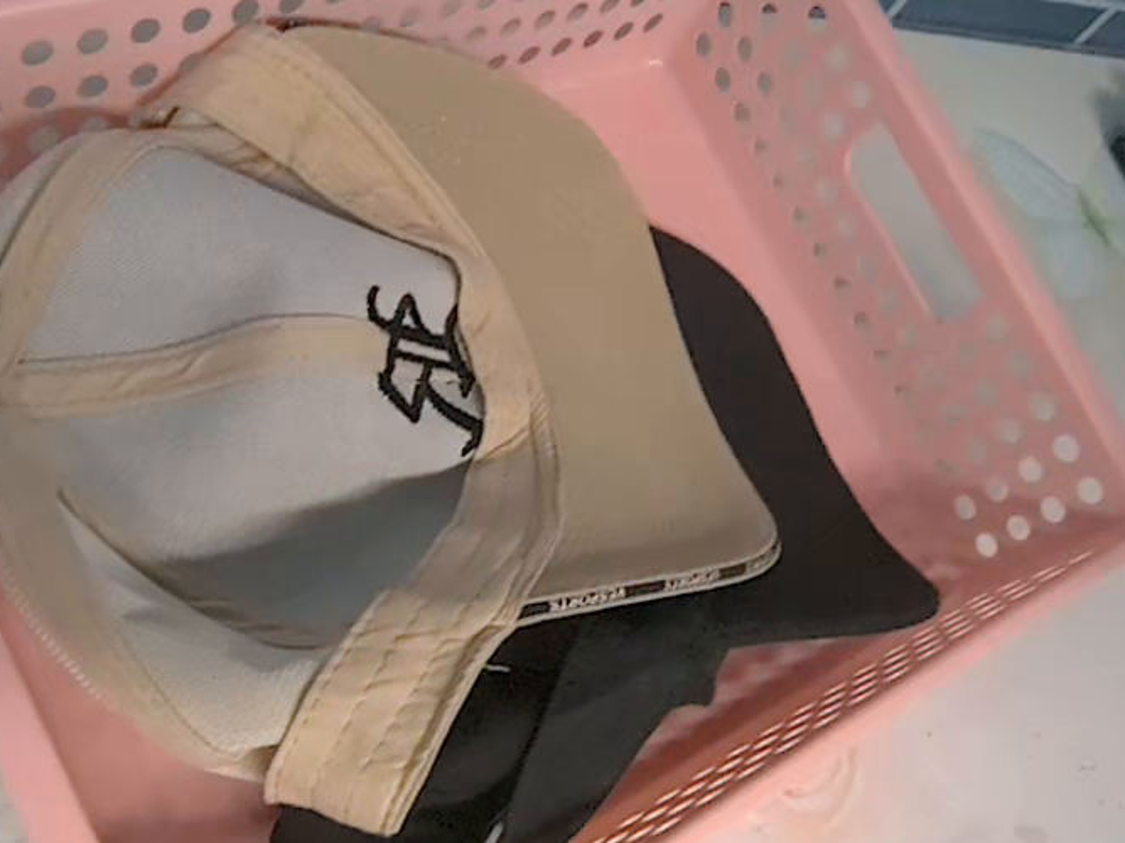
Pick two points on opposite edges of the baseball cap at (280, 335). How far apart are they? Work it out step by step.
True size: about 16.3 cm
Opposite edges: (134, 126), (496, 643)
Apparent size = sqrt((496 - 134)^2 + (643 - 126)^2) = 631 px
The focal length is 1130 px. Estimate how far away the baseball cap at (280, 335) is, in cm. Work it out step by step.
Distance from the camera = focal length * true size / apparent size = 1130 * 16.3 / 631 = 29.2 cm
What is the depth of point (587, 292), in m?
0.362
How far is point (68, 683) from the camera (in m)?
0.321
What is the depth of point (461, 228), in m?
0.334
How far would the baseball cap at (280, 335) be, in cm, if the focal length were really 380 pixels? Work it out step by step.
Distance from the camera = focal length * true size / apparent size = 380 * 16.3 / 631 = 9.8 cm
